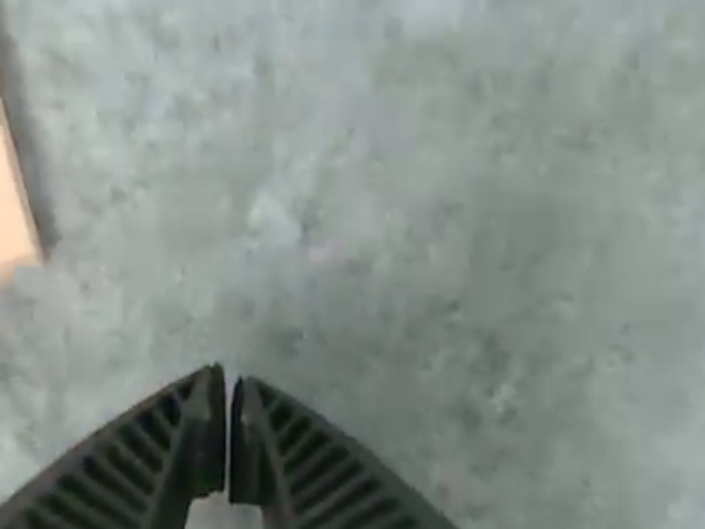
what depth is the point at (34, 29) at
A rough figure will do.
I'd estimate 0.17m.

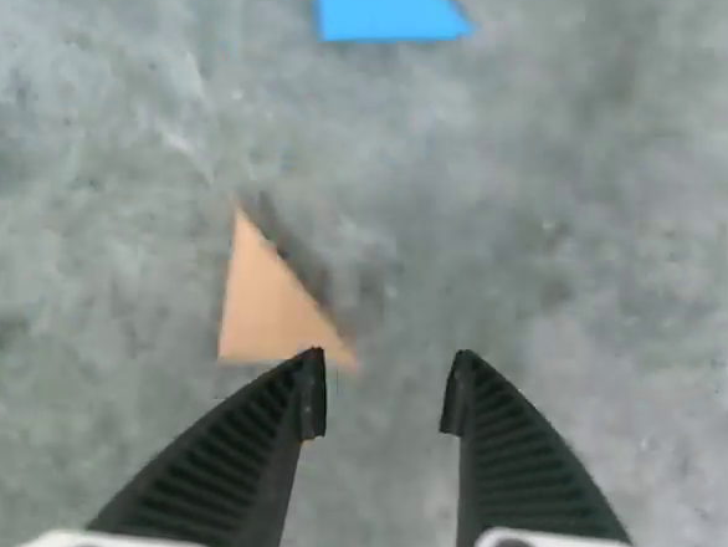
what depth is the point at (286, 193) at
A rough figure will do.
I'd estimate 0.14m.

